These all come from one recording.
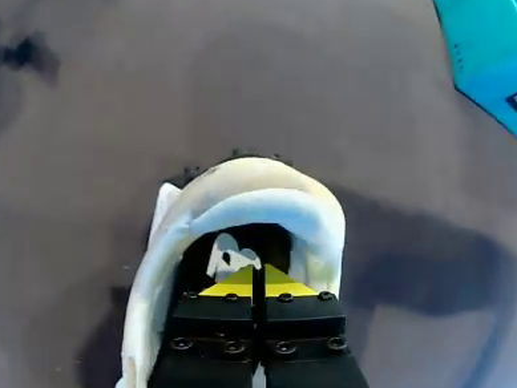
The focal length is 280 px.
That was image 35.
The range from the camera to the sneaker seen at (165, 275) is 9.5cm.
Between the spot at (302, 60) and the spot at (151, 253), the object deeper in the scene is the spot at (302, 60).
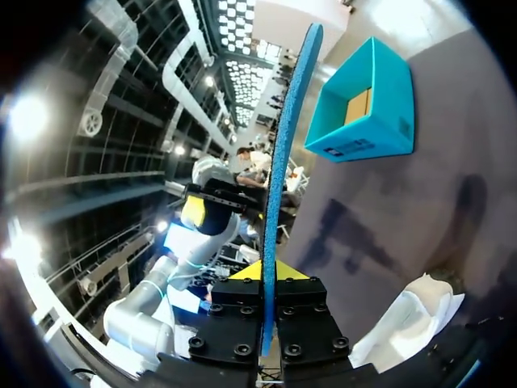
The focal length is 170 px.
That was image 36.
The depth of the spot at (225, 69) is 594.2cm.
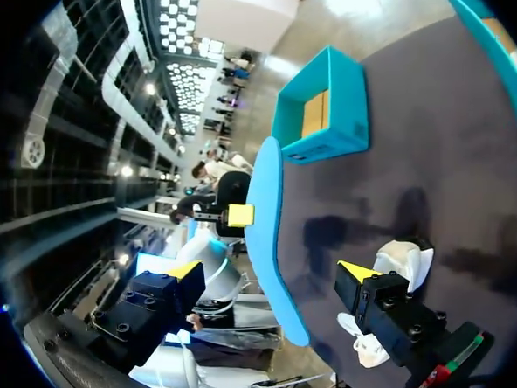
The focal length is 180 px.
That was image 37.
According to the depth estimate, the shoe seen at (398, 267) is 19.6cm from the camera.
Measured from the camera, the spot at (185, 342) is 135.1cm away.
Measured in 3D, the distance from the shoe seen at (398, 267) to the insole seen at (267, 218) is 21.4cm.
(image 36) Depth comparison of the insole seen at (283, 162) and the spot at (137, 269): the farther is the spot at (137, 269).
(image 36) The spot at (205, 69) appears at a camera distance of 510.4cm.
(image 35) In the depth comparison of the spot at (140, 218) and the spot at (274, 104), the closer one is the spot at (140, 218).
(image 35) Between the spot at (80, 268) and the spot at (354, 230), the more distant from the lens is the spot at (354, 230).
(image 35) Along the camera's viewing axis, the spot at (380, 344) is 21.4cm out.
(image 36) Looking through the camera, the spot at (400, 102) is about 23.9cm away.
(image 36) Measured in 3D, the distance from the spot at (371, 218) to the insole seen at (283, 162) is 36.7cm.
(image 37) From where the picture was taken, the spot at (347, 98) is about 37.9cm away.
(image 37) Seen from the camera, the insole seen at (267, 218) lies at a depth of 17.0cm.
